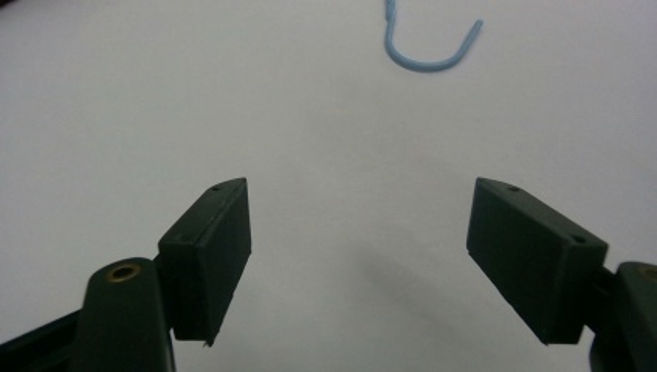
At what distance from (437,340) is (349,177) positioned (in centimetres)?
8.2

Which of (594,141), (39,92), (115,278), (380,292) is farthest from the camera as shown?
(39,92)

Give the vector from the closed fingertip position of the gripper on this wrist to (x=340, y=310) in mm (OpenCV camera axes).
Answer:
(-4, 46, 30)

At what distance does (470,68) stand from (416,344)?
0.153 meters

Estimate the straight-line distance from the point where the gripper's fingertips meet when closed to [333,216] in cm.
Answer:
5.0

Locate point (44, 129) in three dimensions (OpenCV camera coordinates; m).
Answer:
(-0.170, -0.034, 0.200)

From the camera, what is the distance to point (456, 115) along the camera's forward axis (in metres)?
0.182

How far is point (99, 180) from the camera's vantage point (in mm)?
181

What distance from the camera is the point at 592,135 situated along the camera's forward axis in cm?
17.0

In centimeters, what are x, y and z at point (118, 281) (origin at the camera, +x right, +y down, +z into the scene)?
(-3.9, 1.8, 6.3)

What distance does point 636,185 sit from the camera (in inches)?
6.17

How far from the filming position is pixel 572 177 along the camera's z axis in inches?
6.33

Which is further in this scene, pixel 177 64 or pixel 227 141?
pixel 177 64

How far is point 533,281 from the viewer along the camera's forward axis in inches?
2.87

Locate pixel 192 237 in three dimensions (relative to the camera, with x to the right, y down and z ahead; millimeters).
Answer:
(-27, 10, 67)

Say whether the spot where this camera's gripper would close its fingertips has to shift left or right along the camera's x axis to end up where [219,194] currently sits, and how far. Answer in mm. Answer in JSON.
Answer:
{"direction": "left", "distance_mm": 37}

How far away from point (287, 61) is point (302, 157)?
71 mm

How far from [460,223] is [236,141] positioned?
0.123 m

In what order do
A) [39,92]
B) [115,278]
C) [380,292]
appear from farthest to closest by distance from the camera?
[39,92] > [380,292] > [115,278]

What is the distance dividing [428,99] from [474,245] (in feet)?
0.376

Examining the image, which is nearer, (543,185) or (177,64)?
(543,185)

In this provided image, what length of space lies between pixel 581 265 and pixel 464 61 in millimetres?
163

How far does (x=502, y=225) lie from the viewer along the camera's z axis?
0.083 meters

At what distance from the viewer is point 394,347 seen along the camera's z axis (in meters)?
0.134

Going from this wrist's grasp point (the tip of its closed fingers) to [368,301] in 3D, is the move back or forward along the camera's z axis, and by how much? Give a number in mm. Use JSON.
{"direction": "forward", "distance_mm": 31}

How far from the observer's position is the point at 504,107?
0.182 m
